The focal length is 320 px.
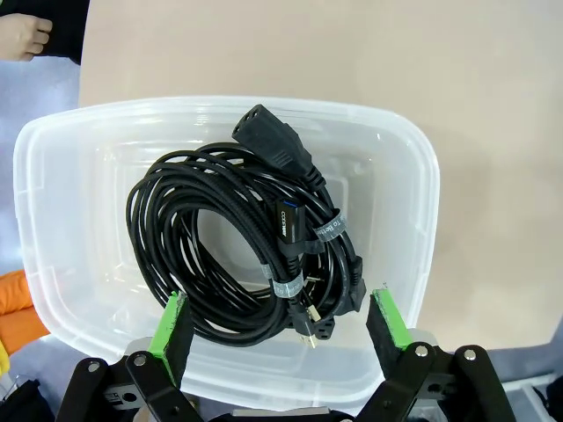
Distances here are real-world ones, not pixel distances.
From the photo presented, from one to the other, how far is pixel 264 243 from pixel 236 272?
142 millimetres

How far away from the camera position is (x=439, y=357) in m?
0.091

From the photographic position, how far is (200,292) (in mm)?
247

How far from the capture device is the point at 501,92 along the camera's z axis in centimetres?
23.4

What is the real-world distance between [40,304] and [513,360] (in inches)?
71.16

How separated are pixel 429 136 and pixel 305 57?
132 mm

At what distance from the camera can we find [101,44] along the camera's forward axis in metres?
0.290

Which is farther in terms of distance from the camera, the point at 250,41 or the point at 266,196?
the point at 250,41

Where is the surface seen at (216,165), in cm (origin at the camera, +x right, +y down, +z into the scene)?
(-3.9, -3.1, 19.0)

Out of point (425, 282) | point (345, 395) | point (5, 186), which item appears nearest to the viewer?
point (425, 282)

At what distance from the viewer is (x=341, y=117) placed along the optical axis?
16.7 cm

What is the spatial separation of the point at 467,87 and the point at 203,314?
0.997 ft

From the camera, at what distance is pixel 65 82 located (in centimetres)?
125.9

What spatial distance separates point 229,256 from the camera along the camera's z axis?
0.313 m

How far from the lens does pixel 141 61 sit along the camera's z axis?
288 millimetres

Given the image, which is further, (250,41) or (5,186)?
(5,186)

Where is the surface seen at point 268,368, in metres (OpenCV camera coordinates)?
(-0.010, 0.125, 0.241)
